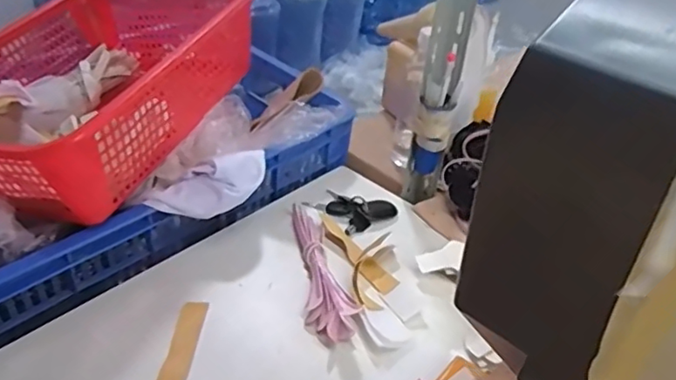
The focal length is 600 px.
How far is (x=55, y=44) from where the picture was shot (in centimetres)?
82.5

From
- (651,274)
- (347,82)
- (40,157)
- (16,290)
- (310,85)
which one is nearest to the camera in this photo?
(651,274)

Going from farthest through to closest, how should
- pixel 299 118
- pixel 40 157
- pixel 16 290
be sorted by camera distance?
pixel 299 118, pixel 16 290, pixel 40 157

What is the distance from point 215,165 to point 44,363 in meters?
0.262

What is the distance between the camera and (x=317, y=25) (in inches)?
97.90

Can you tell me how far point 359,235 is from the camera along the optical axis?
0.728 meters

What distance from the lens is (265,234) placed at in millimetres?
715

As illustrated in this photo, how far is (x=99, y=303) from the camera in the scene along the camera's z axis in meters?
0.601

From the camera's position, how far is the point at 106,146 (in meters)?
0.558

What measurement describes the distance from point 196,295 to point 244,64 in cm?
33.2

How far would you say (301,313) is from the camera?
61.8 cm

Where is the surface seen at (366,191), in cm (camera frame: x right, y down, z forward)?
(3.8, 0.2, 80.2)

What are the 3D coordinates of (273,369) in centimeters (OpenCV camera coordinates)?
(-6.2, 17.1, 56.0)

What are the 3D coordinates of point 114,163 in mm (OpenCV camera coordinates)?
(-220, -26, 580)

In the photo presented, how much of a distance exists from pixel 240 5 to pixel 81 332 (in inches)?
16.33

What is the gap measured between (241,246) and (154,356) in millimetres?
179

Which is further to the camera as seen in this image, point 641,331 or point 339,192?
point 339,192

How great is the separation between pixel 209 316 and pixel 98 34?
504 millimetres

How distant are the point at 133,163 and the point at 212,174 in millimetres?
87

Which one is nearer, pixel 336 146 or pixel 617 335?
pixel 617 335

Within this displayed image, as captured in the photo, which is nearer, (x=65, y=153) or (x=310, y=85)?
(x=65, y=153)

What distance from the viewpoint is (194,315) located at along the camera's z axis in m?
0.595

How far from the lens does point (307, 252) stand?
0.670 metres
